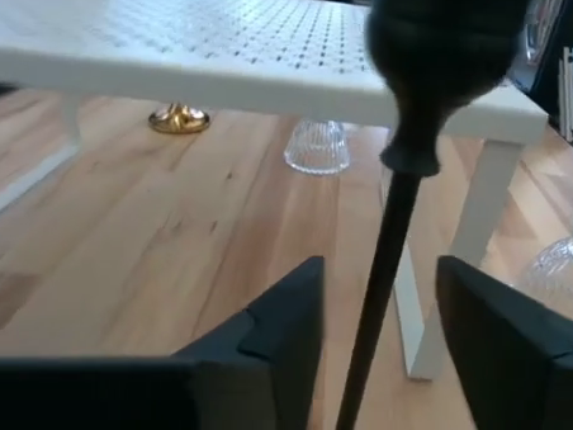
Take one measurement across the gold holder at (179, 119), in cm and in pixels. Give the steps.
Physical span: about 7.4 cm
Edges: (148, 118), (209, 118)
Apparent span = 209 - 148 = 61 px
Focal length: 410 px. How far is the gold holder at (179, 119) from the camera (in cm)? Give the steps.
Depth = focal length * physical span / apparent span = 410 * 7.4 / 61 = 49.7 cm
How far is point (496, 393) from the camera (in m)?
0.07
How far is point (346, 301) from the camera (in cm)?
29.0
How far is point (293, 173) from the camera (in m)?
0.45
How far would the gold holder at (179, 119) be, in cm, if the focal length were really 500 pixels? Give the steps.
Depth = focal length * physical span / apparent span = 500 * 7.4 / 61 = 60.7 cm
